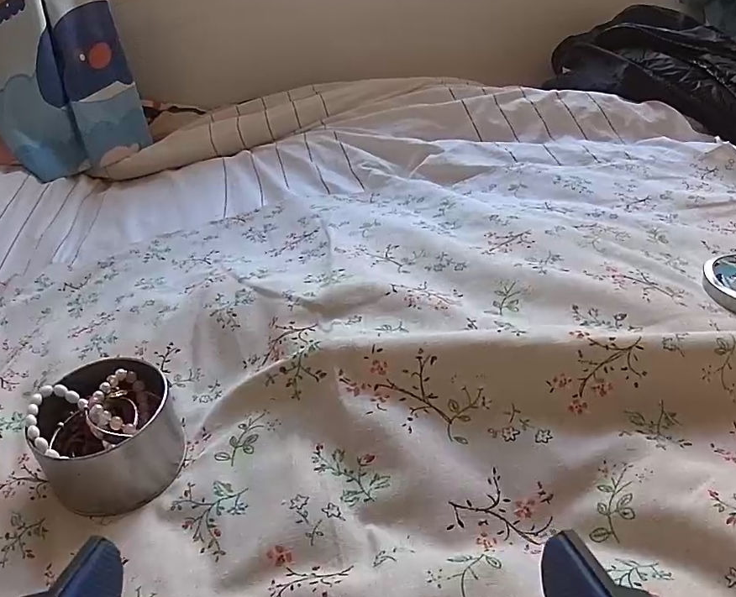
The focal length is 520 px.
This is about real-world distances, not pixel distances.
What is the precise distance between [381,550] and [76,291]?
1.606ft

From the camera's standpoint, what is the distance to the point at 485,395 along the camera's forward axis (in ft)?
0.928

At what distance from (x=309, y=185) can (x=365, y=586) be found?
2.034 ft

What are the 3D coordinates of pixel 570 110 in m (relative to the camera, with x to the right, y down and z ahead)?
(0.335, -0.324, 0.777)

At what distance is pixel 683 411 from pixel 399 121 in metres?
0.707

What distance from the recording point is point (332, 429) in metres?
0.288

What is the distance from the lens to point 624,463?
0.228 meters

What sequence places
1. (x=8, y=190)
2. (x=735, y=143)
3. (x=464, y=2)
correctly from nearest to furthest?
(x=735, y=143) < (x=8, y=190) < (x=464, y=2)

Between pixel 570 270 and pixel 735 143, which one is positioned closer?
pixel 570 270

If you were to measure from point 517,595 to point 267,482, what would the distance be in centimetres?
14.9

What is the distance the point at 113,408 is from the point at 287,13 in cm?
103.0

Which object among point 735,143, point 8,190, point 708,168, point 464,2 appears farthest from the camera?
point 464,2

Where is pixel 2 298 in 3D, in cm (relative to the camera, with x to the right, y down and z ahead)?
(-50.8, -2.4, 59.8)

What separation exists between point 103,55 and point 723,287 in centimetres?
110.5

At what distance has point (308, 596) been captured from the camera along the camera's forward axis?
0.616ft

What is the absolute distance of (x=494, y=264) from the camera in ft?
1.312

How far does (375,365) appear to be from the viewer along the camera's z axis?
0.984 feet

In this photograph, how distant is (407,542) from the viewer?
0.717 ft

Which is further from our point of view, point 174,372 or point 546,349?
point 174,372

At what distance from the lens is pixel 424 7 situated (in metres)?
1.056

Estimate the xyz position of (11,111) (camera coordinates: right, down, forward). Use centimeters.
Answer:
(-70.1, -42.3, 82.3)

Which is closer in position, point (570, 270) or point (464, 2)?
point (570, 270)

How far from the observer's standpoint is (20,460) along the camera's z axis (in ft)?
0.959
